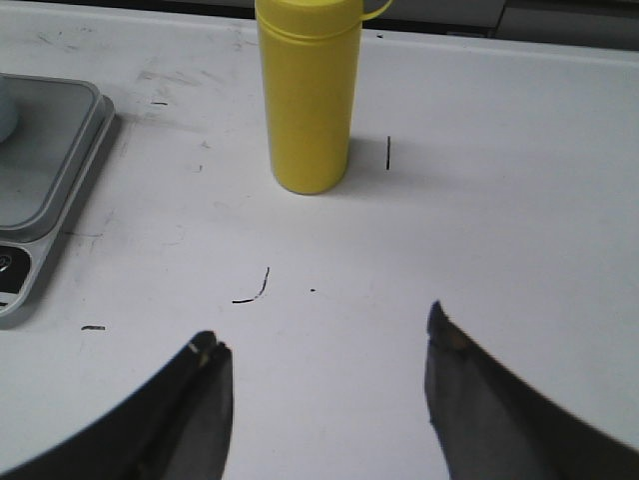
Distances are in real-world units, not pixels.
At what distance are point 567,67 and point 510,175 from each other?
6.31 inches

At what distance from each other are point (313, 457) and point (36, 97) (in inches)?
13.32

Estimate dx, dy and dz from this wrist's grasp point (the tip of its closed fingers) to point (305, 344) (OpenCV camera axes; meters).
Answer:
(-0.011, 0.045, 0.211)

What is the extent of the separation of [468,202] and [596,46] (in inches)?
10.31

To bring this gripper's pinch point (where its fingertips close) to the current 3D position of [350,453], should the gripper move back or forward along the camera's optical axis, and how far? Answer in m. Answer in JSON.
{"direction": "forward", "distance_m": 0.175}

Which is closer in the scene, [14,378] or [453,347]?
[453,347]

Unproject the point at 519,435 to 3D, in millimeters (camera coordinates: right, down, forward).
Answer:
(28, 29, 69)

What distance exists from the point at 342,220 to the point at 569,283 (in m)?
0.17

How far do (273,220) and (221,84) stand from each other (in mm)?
162

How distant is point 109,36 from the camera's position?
1.623ft

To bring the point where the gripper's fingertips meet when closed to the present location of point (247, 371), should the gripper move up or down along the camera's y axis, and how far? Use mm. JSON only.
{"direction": "down", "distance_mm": 60}

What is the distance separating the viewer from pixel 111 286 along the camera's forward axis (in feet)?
1.14

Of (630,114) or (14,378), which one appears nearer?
(14,378)

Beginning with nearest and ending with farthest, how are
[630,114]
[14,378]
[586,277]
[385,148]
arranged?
[14,378] < [586,277] < [385,148] < [630,114]

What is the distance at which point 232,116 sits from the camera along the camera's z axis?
1.440ft

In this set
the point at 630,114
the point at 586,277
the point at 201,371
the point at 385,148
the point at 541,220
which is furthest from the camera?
the point at 630,114

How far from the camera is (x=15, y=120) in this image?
0.37 meters

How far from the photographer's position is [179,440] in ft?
0.26

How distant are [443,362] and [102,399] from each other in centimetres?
27.0

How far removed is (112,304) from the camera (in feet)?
1.11

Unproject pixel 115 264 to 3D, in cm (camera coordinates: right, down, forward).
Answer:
(-14.4, 2.6, 35.5)

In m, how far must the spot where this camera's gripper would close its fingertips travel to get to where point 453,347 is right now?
0.03

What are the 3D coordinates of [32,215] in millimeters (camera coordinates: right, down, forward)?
(-191, -9, 334)

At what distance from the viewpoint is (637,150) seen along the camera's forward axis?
1.401 ft

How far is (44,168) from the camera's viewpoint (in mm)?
354

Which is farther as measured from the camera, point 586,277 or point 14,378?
point 586,277

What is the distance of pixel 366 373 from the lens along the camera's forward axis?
318 mm
